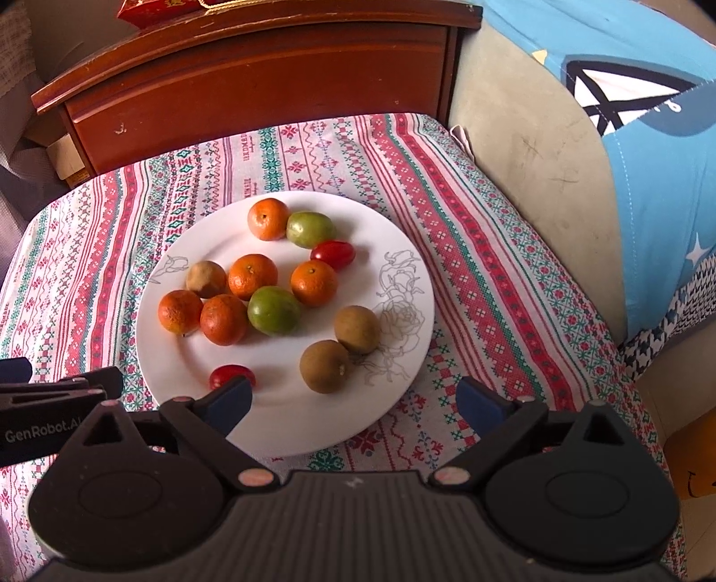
range the green fruit located at column 307, row 229 to the white plate located at column 289, row 419: 12.8 centimeters
the green fruit located at column 307, row 229 depth: 22.9 centimeters
camera depth of the cloth located at column 515, row 324: 21.3 centimeters
